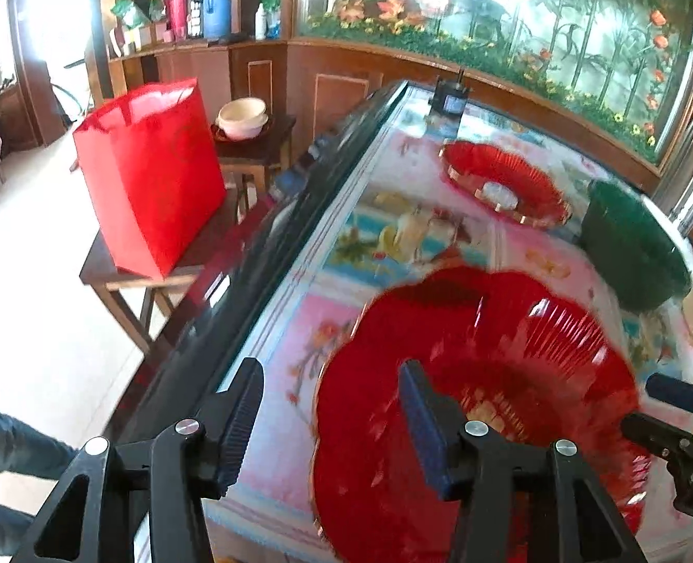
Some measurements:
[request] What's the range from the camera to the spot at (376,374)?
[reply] Somewhere near 0.143 m.
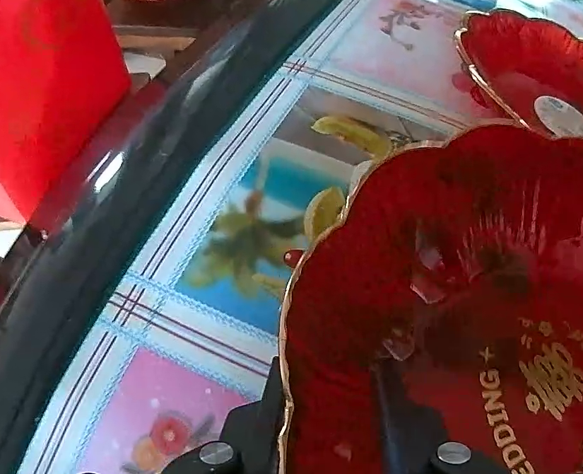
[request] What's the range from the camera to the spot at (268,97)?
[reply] Somewhere near 0.201 m.
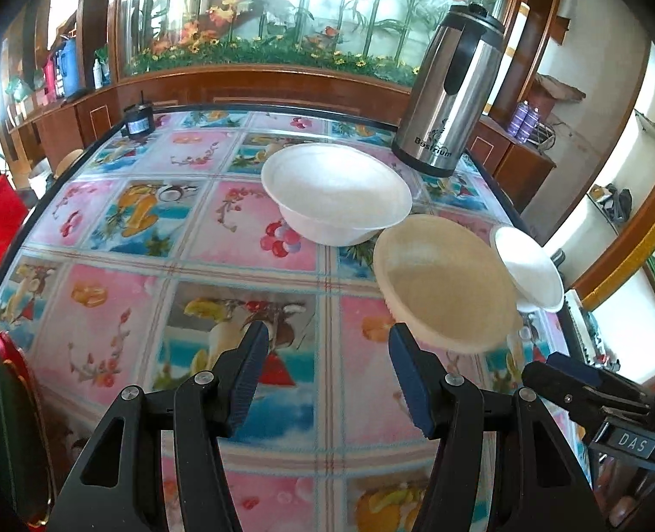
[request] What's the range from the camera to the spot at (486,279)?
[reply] Somewhere near 0.232 m.
